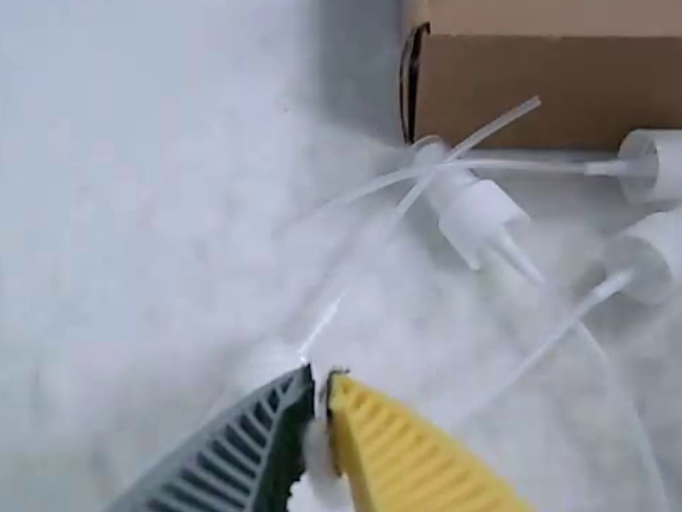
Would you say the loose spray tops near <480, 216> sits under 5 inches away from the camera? no
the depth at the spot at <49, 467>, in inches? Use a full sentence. The z-distance from the camera to the spot at <49, 467> is 7.0 inches.
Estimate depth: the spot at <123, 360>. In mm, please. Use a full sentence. The range from the camera to the spot at <123, 360> is 189 millimeters.
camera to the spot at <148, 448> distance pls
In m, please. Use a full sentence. The spot at <148, 448> is at a depth of 0.180 meters.
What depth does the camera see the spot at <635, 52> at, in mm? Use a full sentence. In camera coordinates, the spot at <635, 52> has a depth of 194 millimeters.
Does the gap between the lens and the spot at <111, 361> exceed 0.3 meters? no
